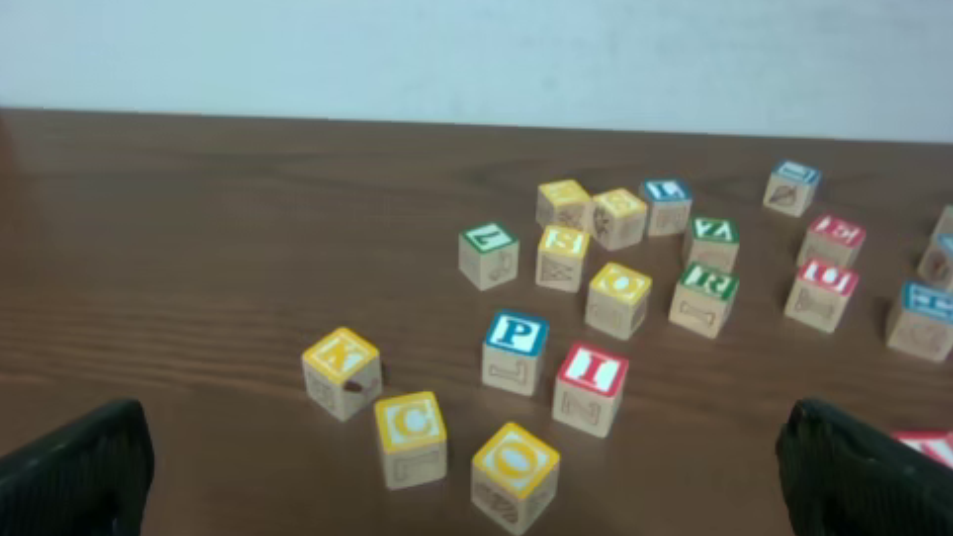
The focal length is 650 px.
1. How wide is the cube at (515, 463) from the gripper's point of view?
My estimate is 0.038m.
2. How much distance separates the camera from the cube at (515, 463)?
Close to 0.284m.
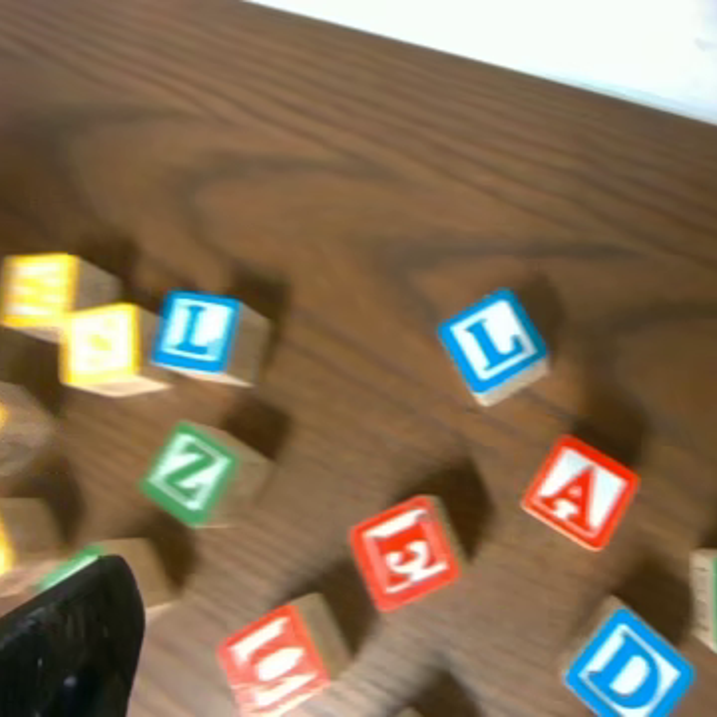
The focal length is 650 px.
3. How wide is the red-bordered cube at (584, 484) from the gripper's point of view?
My estimate is 0.030m.
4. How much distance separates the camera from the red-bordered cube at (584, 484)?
Close to 0.215m.
